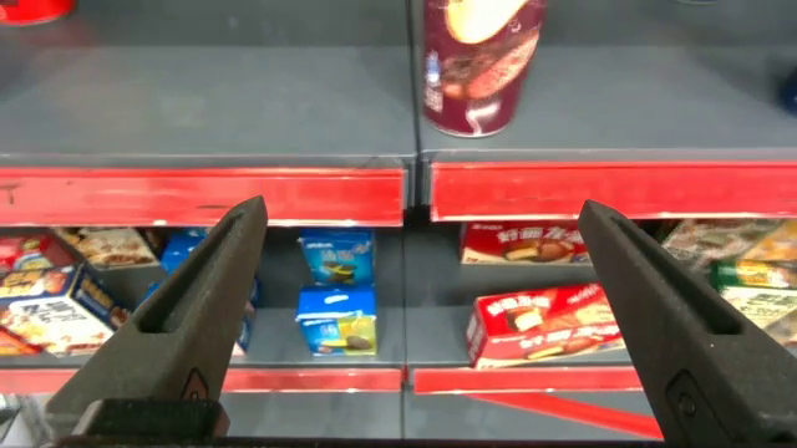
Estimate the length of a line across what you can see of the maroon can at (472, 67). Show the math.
Real size ≈ 6.0 cm
Edge pixels: (425, 67), (527, 68)
Size in the image = √((527 − 425)² + (68 − 67)²) = 102 px
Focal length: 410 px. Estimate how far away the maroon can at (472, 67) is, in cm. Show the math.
Depth = focal length × real size / size in the image = 410 × 6.0 / 102 = 24.1 cm
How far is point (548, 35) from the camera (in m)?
0.347
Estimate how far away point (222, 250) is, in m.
0.097
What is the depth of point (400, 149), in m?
0.261
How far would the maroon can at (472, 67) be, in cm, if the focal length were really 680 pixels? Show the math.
Depth = focal length × real size / size in the image = 680 × 6.0 / 102 = 40.0 cm
